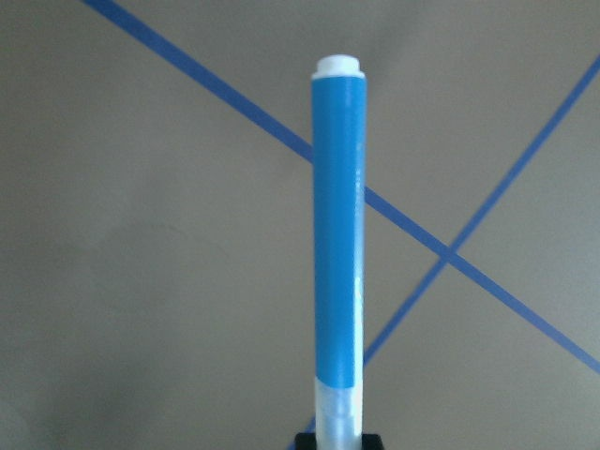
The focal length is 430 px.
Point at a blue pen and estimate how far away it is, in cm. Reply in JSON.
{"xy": [338, 80], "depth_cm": 10.5}
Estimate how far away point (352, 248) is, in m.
0.116
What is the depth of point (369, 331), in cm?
35.4
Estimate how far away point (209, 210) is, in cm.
28.9
